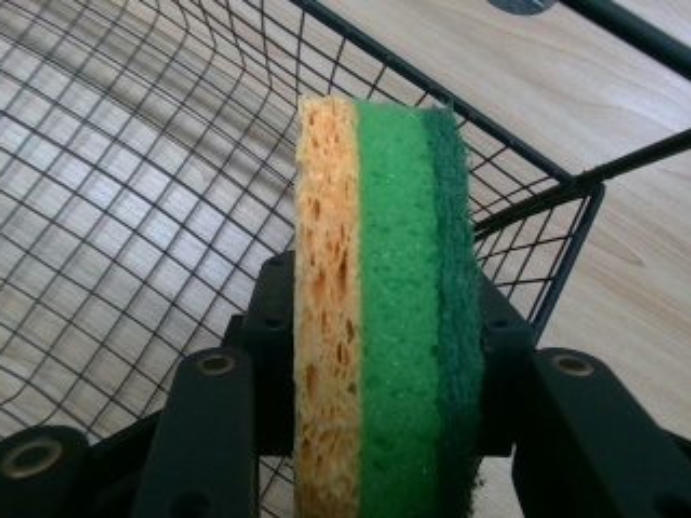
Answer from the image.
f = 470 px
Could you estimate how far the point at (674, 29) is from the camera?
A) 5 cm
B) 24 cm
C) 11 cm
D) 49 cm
B) 24 cm
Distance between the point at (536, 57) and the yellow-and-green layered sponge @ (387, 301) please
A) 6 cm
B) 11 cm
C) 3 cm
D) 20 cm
D) 20 cm
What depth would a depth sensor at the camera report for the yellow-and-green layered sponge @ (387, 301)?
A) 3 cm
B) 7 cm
B) 7 cm
